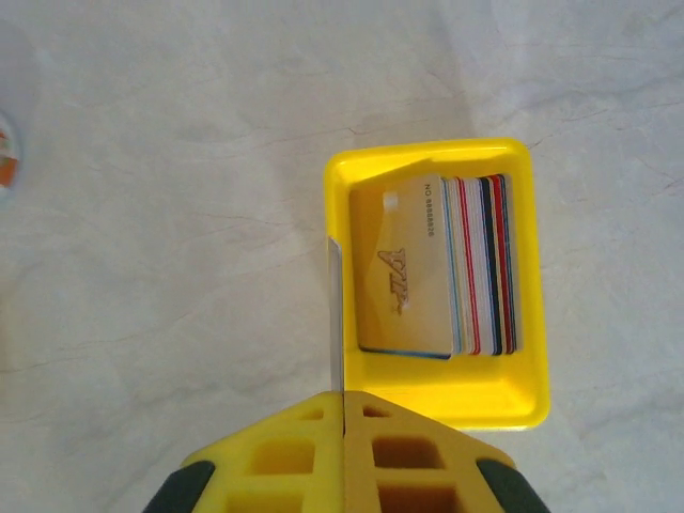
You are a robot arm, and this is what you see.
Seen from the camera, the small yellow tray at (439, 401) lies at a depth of 20.7 centimetres.
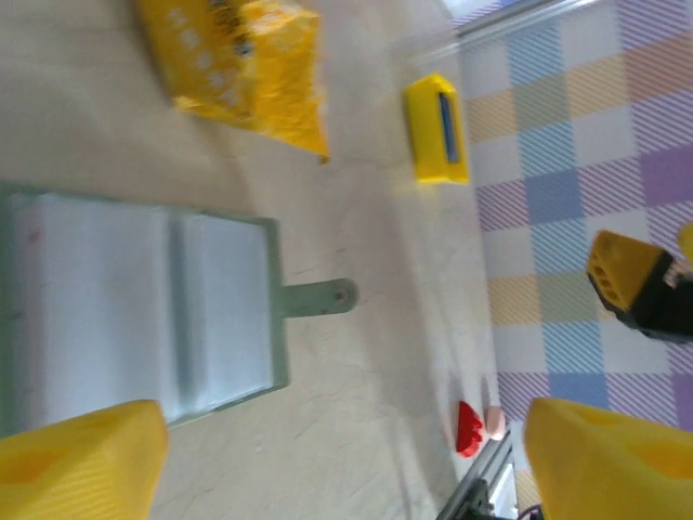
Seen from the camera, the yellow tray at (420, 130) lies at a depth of 50.0 centimetres.
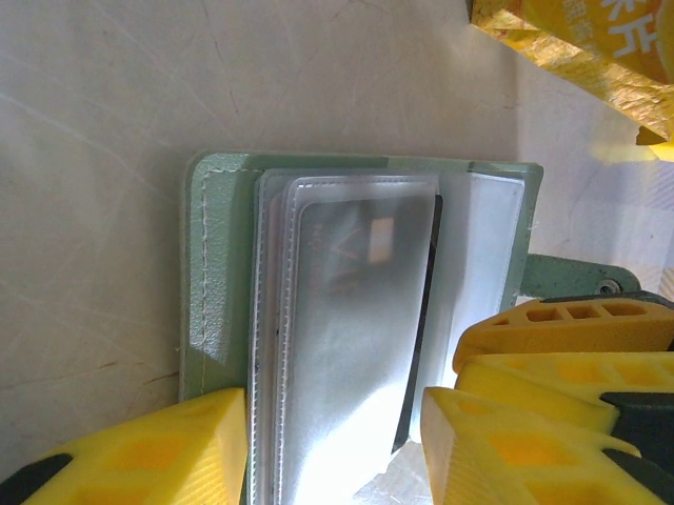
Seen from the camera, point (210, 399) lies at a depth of 8.3 centimetres.
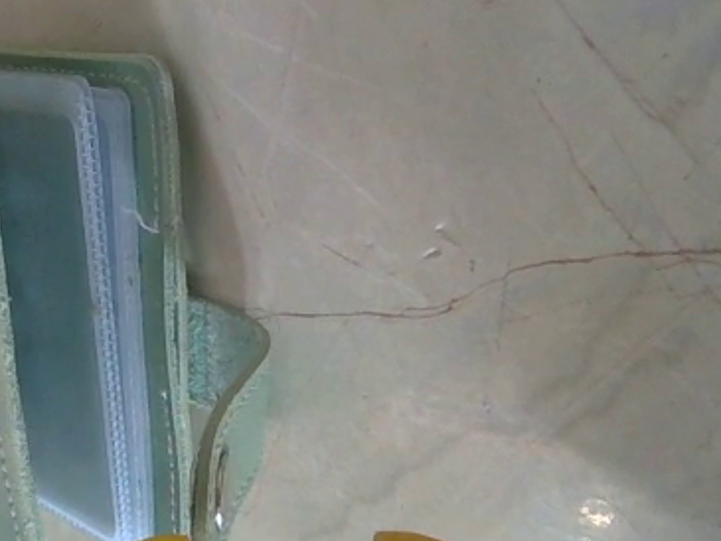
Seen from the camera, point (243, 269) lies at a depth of 13.0 centimetres.
